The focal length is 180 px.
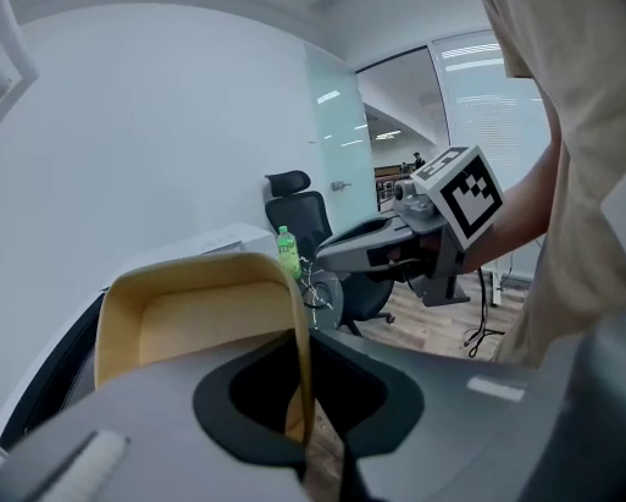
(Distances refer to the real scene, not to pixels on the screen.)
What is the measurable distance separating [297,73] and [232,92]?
26.75 inches

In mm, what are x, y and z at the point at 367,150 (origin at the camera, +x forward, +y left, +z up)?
(1970, -657, 1182)

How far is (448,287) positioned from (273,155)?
129.8 centimetres

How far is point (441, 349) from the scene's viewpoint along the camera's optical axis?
3.348ft

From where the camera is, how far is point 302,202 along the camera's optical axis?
1.24 m

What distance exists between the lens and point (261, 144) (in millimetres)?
1105

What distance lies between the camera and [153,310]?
132 mm

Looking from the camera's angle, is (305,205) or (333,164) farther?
(333,164)

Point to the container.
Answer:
(192, 316)

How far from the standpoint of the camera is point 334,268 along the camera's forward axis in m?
0.20

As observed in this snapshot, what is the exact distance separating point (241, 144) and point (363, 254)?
46.56 inches

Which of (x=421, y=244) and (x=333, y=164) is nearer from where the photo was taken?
(x=421, y=244)

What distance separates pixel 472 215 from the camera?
0.13m

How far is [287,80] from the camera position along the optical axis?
112.9 centimetres

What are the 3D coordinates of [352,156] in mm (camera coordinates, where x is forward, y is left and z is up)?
(1773, -413, 981)

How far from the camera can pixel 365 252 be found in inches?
6.85

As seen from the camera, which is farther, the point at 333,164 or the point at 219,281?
the point at 333,164

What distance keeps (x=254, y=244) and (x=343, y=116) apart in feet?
6.15
